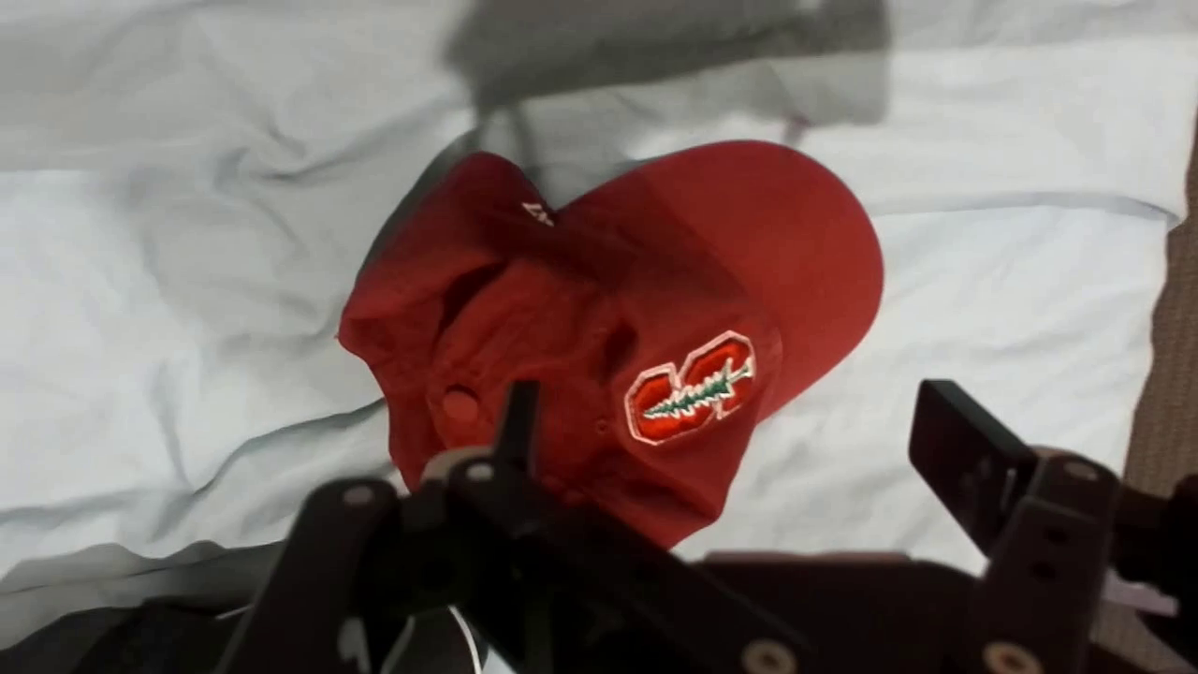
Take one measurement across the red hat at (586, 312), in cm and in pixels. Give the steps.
Real size ~ 20.1 cm
Endpoints: (372, 261), (827, 371)
Apparent size = sqrt((827 - 372)**2 + (371 - 261)**2) = 468 px
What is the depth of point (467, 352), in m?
0.26
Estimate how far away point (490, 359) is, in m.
0.26
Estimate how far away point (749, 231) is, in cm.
27.1
